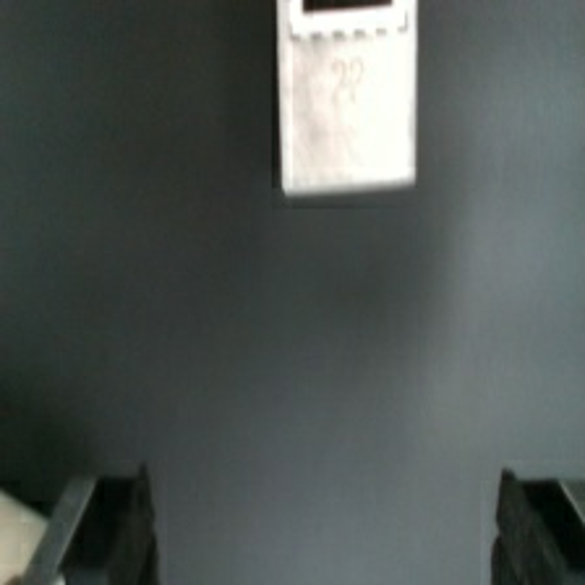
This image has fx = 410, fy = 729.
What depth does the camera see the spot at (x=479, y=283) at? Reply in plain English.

Looking through the camera, the spot at (x=479, y=283) is about 133 mm away.

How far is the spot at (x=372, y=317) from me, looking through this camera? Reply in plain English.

Looking through the camera, the spot at (x=372, y=317) is about 133 mm away.

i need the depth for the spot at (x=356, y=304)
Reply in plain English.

The scene depth at the spot at (x=356, y=304) is 132 mm.

